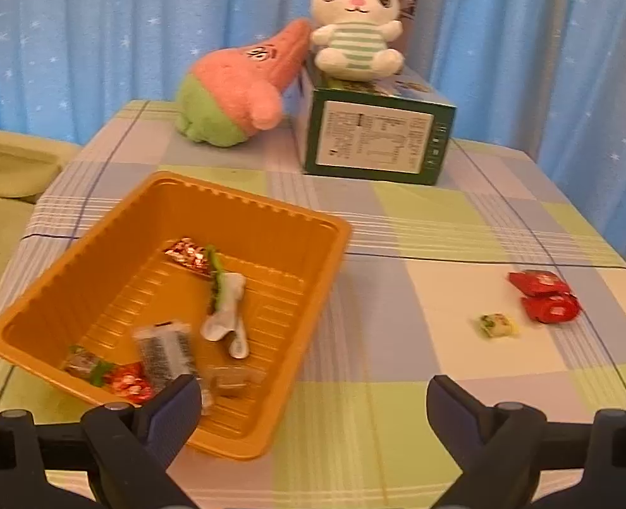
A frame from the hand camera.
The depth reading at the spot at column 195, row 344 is 38.6 centimeters.
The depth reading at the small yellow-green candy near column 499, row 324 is 44.8 centimeters.
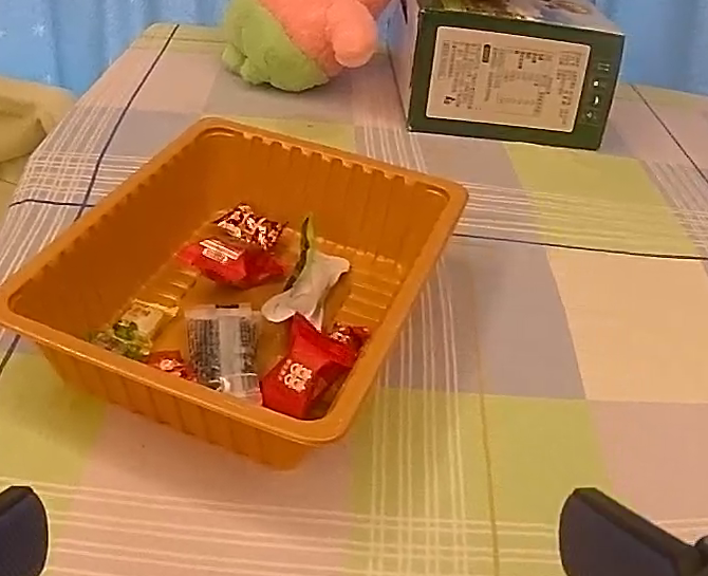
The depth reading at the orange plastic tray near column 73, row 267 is 46.2 centimeters.
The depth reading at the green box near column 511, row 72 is 73.0 centimeters.
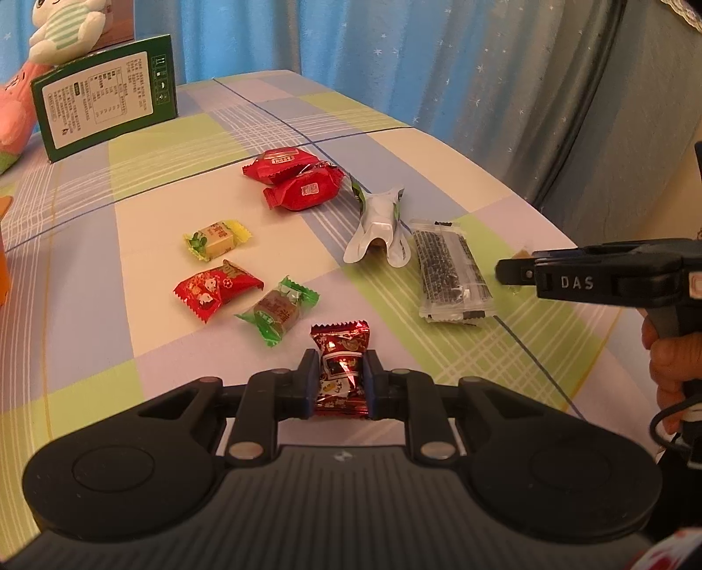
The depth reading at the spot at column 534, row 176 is 108.1 centimeters.
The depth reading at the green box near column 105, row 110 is 30.4 centimeters.
